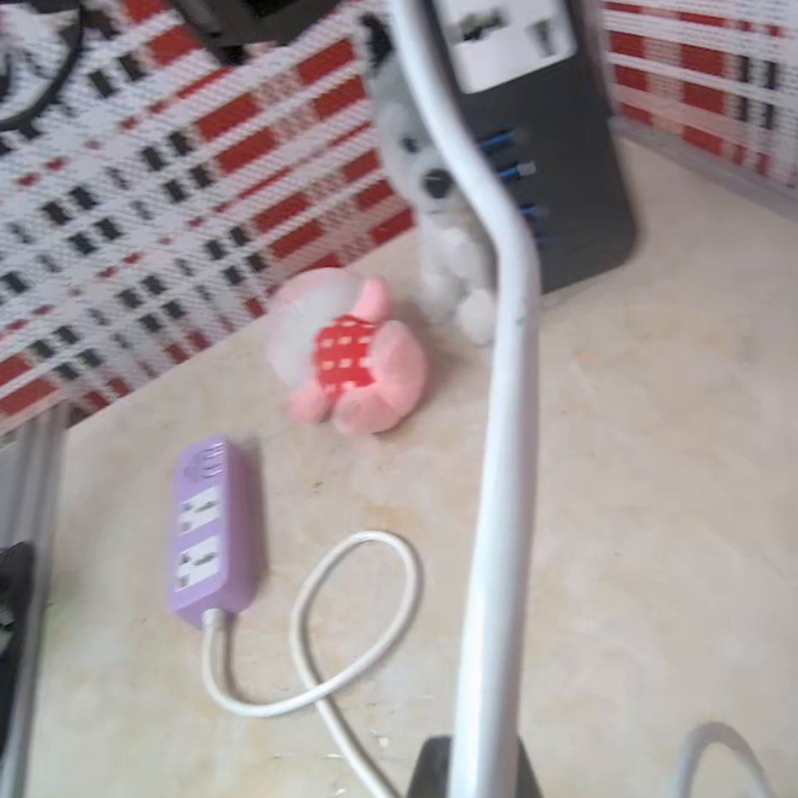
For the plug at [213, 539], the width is 2.5 in.
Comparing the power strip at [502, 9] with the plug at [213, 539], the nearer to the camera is the power strip.
